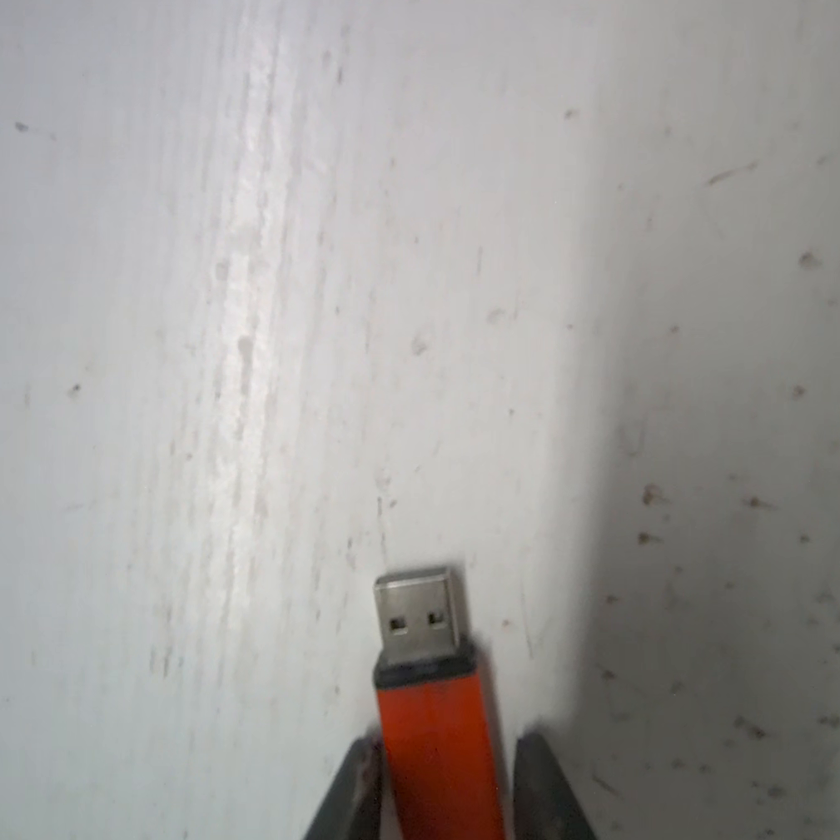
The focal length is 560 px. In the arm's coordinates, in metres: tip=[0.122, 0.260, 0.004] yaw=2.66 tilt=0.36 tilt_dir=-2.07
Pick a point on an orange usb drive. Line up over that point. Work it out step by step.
Orange usb drive: at (443, 781)
Going straight down, the gripper lands at: (449, 766)
Gap right in the picture ≈ -0.001 m
Gap up in the picture ≈ 0.000 m
Picture right, in the arm's axes = (cos(yaw), sin(yaw)) = (cos(2.66), sin(2.66)) = (-0.886, 0.463)
Picture up, in the arm's axes = (-sin(yaw), cos(yaw)) = (-0.463, -0.886)
Move = gap right * picture right + gap up * picture up = -0.001 * (-0.886, 0.463) + 0.000 * (-0.463, -0.886) = (0.001, 0.000) m
Target = tip + move = (0.122, 0.260) + (0.001, 0.000) = (0.123, 0.260) m
Length of the move = sqrt(0.001^2 + 0.000^2) = 0.001 m
Lined up before the move (within 0.02 m)? 0.001 < 0.02, so yes
